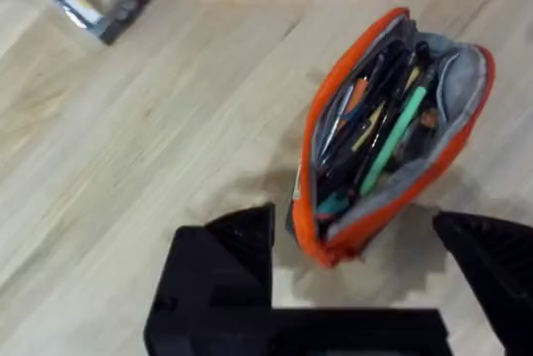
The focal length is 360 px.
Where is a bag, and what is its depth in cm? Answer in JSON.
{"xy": [334, 243], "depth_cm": 28.2}
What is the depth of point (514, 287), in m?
0.163
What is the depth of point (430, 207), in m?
0.347
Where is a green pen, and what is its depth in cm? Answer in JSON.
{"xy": [402, 124], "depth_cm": 31.5}
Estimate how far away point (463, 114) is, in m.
0.266
